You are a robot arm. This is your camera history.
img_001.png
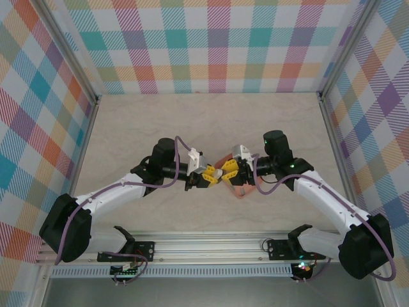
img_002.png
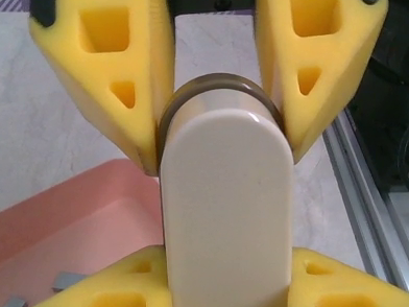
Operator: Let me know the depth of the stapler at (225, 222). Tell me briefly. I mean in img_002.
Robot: Depth: 2.7 inches.
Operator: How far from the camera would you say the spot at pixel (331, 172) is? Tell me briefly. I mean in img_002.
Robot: Looks like 15.2 inches.
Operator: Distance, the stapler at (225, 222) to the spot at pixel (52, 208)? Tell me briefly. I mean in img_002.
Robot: 11.1 inches
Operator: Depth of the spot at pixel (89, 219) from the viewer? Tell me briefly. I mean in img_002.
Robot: It's roughly 13.6 inches from the lens.
